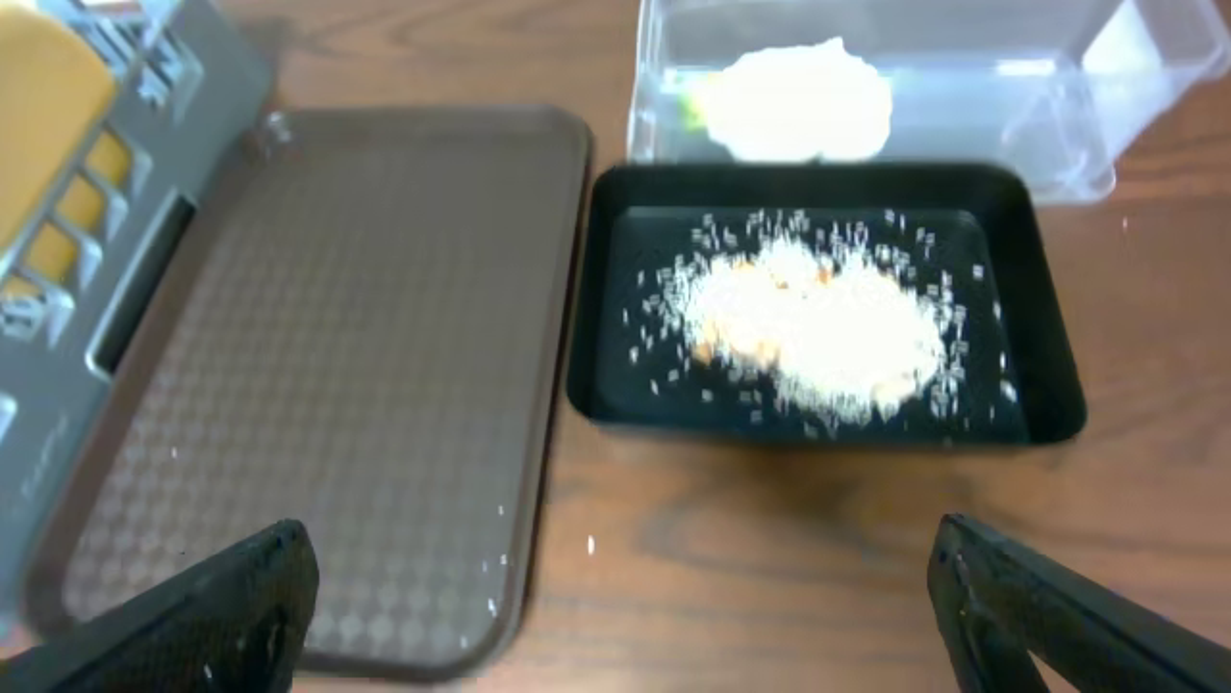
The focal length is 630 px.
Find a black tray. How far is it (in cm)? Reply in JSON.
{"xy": [1020, 403], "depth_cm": 35.7}
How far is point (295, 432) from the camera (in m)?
0.399
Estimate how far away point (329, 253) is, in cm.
46.2
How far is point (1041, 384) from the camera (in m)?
0.347
